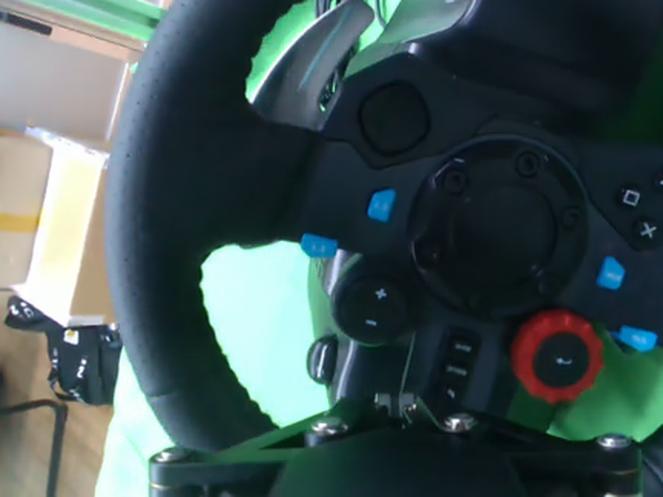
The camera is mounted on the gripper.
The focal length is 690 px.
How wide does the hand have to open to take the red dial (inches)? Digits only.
1.3
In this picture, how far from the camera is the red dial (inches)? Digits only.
10.4
